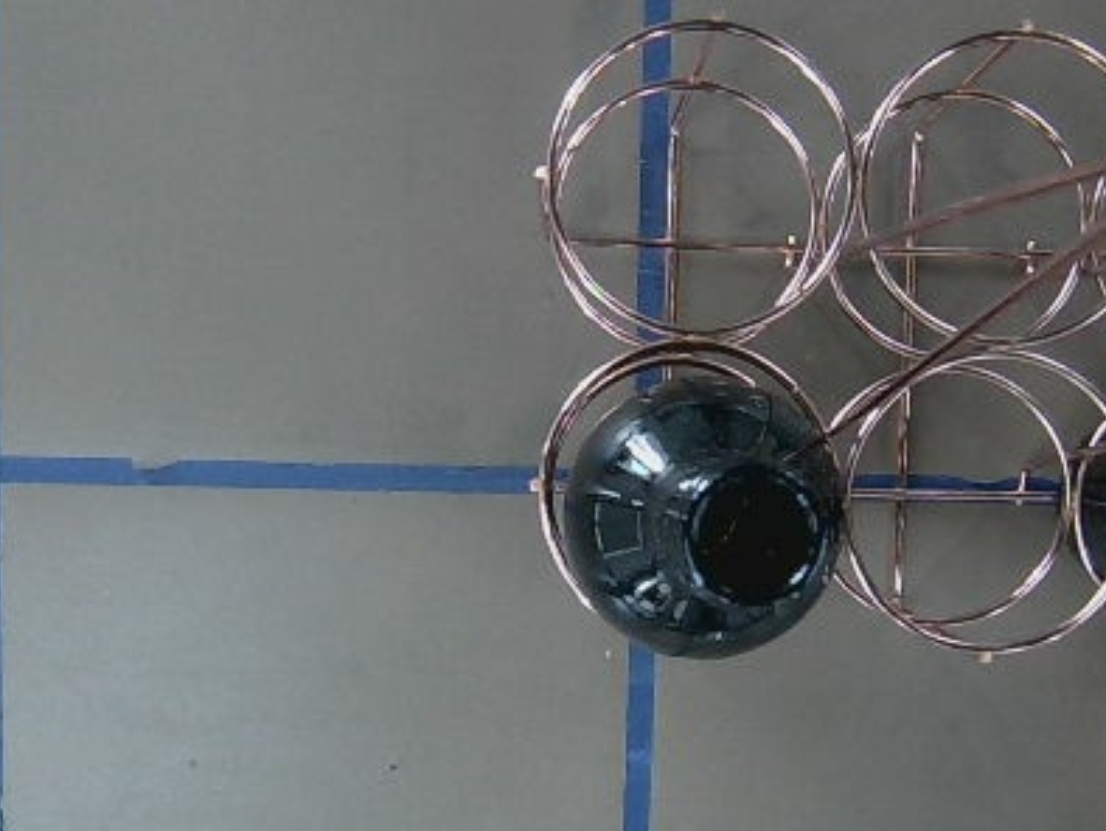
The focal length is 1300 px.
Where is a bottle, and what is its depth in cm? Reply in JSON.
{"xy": [705, 484], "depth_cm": 22.8}
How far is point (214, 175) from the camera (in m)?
0.467
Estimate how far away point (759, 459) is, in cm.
23.0
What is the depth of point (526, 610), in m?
0.484
